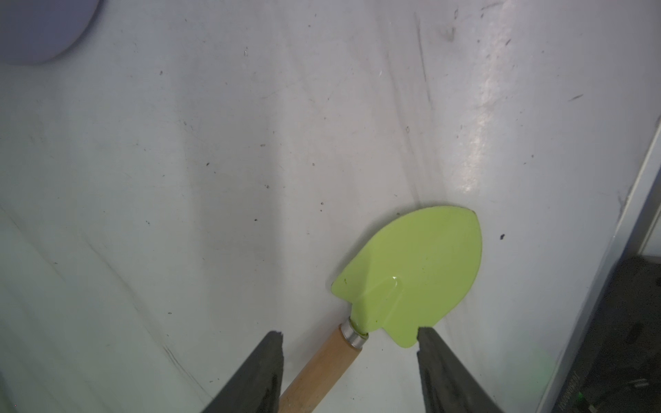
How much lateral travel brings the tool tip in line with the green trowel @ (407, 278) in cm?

4.5 to the right

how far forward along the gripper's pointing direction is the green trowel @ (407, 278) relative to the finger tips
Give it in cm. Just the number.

5.0

